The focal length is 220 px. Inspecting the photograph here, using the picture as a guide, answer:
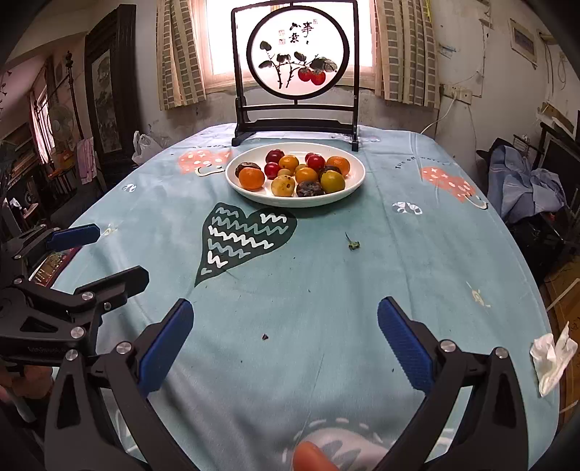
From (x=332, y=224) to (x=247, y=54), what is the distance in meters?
0.590

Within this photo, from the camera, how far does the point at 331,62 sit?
0.437m

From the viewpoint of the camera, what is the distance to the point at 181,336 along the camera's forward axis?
8.9 cm

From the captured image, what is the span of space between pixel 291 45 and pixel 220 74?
939mm

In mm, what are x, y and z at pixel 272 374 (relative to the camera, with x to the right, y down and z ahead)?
(-13, 115, 160)

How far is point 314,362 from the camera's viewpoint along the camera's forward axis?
0.546 ft

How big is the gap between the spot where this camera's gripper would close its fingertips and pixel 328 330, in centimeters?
8.6

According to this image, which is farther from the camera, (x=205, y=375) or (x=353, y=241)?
(x=353, y=241)

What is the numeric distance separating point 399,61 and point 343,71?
529 mm

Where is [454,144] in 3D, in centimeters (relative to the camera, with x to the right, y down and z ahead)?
(96.4, -53.1, 93.3)

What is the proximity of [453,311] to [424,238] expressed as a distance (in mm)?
114

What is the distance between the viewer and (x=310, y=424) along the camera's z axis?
12.2 cm

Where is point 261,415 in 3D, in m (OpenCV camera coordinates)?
(-0.020, 0.138, 0.130)

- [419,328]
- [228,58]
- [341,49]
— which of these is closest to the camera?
[419,328]

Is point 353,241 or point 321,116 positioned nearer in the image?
point 353,241

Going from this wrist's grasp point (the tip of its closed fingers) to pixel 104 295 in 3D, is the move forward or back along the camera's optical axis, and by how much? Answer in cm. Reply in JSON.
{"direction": "back", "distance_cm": 4.2}

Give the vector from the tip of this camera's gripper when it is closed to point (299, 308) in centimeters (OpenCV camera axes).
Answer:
(1.1, 3.4, 8.2)

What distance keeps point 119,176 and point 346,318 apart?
1.961 metres

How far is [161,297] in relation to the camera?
0.736 ft

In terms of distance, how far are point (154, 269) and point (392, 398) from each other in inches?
12.06

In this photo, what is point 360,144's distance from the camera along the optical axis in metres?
0.564

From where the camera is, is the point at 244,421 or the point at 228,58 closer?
the point at 244,421

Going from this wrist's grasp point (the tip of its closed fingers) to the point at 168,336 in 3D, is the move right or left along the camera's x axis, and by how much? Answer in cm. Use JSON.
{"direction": "left", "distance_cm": 5.1}

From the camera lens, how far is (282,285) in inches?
9.27

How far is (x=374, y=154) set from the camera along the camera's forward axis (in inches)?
19.53

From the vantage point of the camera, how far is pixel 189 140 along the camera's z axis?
2.234ft

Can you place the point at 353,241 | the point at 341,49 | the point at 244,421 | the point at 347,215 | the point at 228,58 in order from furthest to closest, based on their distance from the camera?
the point at 228,58 > the point at 341,49 > the point at 347,215 > the point at 353,241 > the point at 244,421
